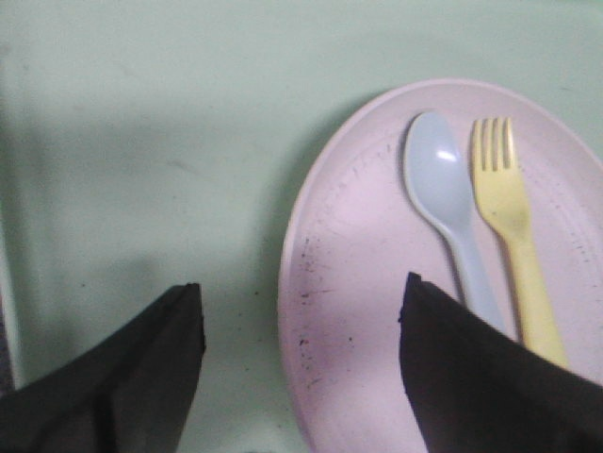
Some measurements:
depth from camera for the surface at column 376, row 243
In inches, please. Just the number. 8.1
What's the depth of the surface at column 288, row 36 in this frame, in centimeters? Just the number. 21.5
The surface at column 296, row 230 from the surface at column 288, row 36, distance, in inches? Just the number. 3.8
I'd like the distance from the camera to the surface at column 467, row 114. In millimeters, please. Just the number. 238
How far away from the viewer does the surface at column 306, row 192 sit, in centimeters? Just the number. 18.1
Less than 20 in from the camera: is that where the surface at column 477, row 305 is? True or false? True
